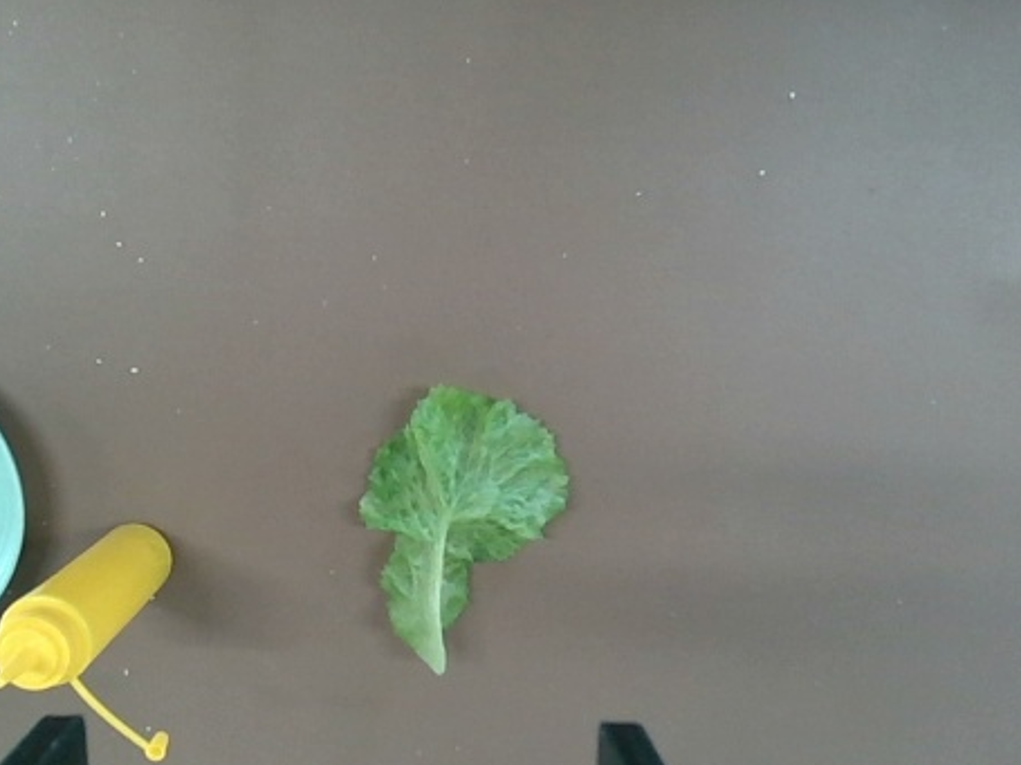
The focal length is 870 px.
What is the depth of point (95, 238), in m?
0.523
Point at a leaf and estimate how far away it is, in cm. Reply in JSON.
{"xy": [470, 483], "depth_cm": 52.5}
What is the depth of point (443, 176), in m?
0.511
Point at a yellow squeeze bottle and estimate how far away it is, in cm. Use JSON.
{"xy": [54, 629], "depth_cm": 41.0}
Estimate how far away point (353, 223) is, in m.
0.518
